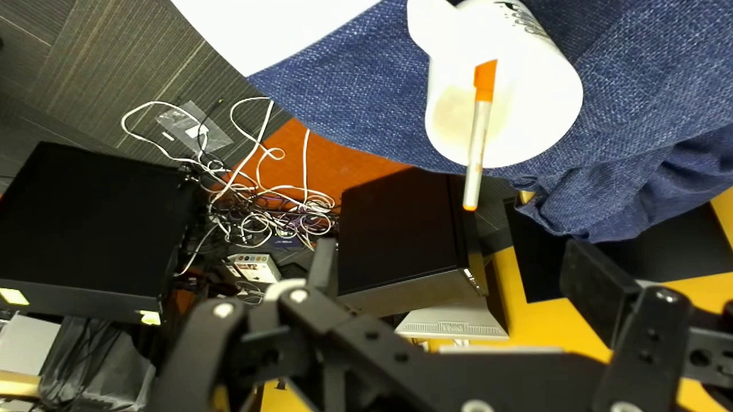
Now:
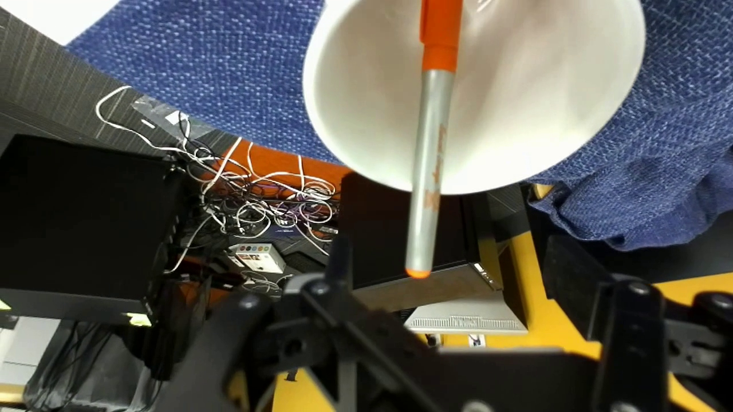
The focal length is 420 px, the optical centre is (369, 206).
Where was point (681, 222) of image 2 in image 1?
[629, 219]
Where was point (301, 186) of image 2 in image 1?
[303, 199]
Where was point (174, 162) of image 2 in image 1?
[189, 173]
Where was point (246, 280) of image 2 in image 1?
[240, 291]
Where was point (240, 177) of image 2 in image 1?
[247, 189]
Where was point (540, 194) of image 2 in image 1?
[525, 200]
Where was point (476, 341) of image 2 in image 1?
[461, 346]
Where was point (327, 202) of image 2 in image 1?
[327, 215]
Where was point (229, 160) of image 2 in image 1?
[239, 173]
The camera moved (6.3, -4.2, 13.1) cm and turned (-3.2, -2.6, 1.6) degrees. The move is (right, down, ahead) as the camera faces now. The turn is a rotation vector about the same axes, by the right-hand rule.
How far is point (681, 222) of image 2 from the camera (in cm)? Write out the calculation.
Match in image 1: (629, 219)
Lens distortion: small
Without the rotation = (629, 219) rotated by (3.2, 2.6, -1.6) degrees = (656, 188)
Shift in y = 188 − 222 = -34 px
Pixels from centre = 188 − 206 = -18 px
Depth = (focal length × move down − pixels from centre × move ahead) / shift = (420 × (-4.2) − (-18) × 13.1) / (-34) = (-1764 − (-235.8)) / (-34) = -1528.2 / (-34) = 44.9 cm
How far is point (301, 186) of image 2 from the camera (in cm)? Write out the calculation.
Match in image 1: (303, 199)
Lens distortion: small
Without the rotation = (303, 199) rotated by (3.2, 2.6, -1.6) degrees = (322, 177)
Shift in x = 322 − 301 = 21 px
Pixels from centre = 322 − 369 = -47 px
Depth = (focal length × move right − pixels from centre × move ahead) / shift = (420 × 6.3 − (-47) × 13.1) / 21 = (2646 − (-615.7)) / 21 = 3261.7 / 21 = 155.3 cm
